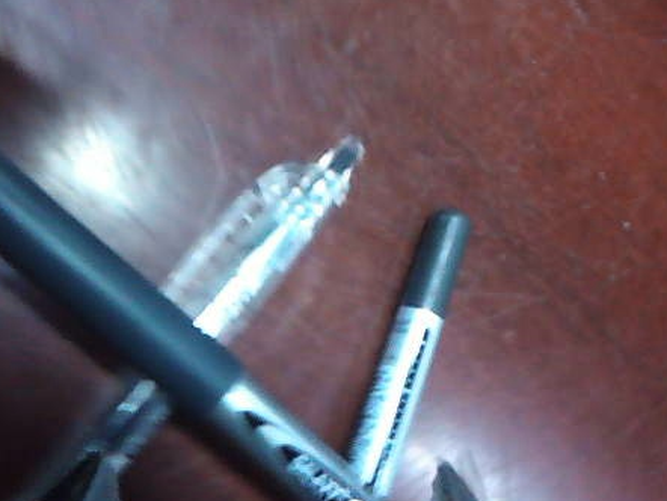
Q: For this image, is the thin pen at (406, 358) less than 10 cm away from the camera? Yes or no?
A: no
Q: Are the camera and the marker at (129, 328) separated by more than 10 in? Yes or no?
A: no
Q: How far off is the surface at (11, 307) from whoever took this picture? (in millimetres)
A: That's 121 mm.
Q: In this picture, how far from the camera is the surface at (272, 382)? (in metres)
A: The depth is 0.137 m.
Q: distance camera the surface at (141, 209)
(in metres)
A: I'd say 0.130 m.
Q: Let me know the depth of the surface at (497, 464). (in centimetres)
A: Maybe 15.4 cm.
